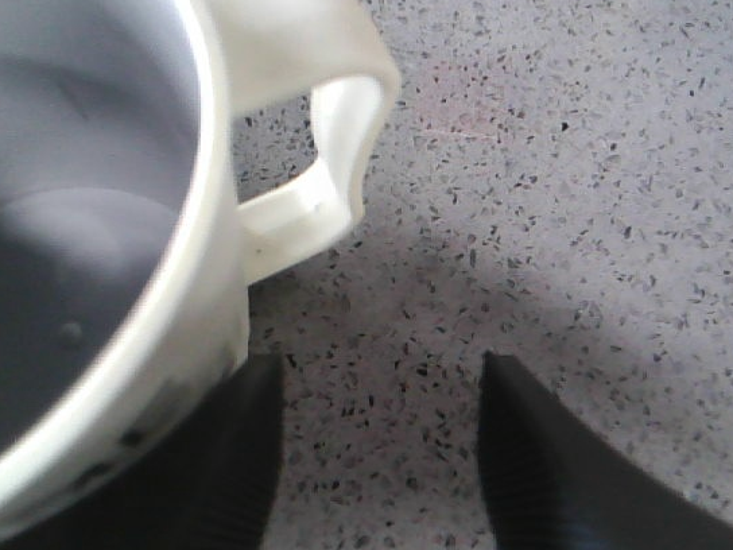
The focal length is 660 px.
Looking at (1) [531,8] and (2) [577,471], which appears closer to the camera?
(2) [577,471]

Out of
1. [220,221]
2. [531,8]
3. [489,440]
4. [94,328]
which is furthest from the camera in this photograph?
[531,8]

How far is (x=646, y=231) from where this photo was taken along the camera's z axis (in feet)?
0.586

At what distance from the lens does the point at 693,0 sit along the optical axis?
0.209 m

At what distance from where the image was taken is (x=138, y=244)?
0.535 ft

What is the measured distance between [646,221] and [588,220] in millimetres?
16

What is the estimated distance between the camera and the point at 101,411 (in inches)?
2.60

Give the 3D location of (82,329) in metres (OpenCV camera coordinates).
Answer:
(-0.066, 0.012, 0.157)

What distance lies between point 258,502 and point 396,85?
7.9 centimetres

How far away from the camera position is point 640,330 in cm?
17.0

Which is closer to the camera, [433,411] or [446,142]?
[433,411]

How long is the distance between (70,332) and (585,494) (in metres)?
0.121

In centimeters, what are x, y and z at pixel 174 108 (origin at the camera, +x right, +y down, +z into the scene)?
(-3.6, -3.1, 12.4)

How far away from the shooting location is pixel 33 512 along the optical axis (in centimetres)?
7.1

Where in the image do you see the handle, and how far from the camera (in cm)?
[344, 121], 12.9 cm

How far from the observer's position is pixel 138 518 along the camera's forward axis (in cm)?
7.7

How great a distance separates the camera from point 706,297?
0.572ft

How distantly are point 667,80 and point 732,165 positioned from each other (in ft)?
0.105
